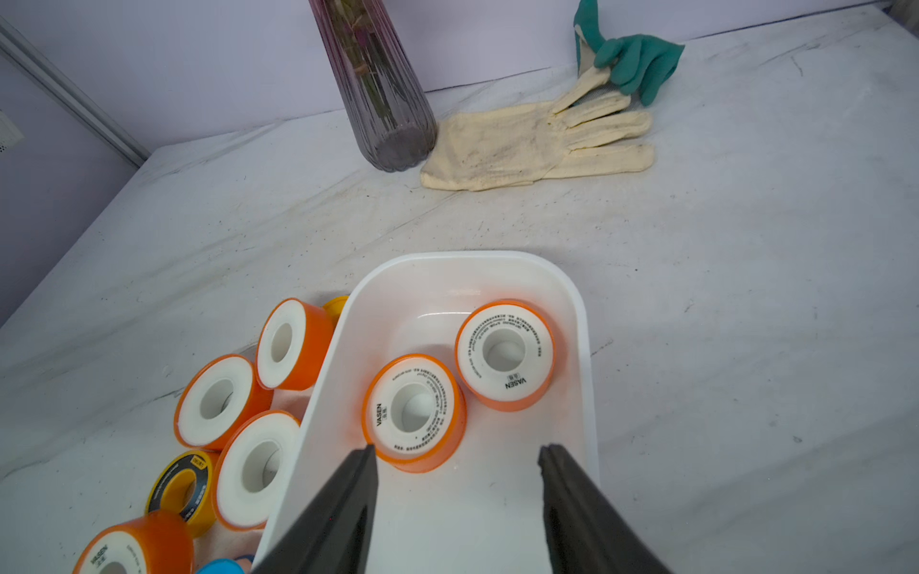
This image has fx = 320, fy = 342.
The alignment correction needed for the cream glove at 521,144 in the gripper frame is 74 millimeters to the right and 54 millimeters up.
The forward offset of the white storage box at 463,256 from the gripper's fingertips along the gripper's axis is 153 millimeters.
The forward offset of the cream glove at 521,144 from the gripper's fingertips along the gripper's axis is 332 millimeters.
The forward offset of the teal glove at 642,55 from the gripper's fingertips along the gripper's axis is 339 millimeters.
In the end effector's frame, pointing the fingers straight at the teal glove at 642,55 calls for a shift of 195 millimeters to the right and 134 millimeters up.
